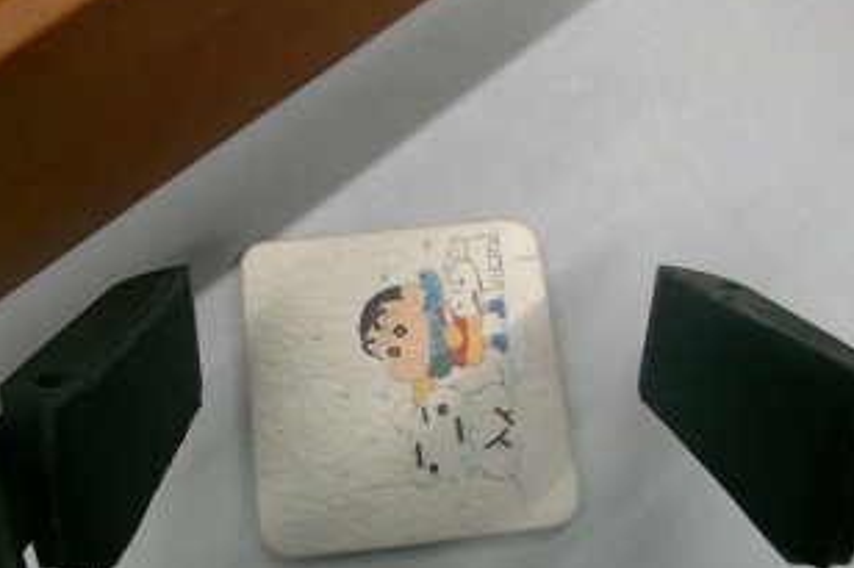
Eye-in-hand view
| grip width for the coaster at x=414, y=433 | 6cm |
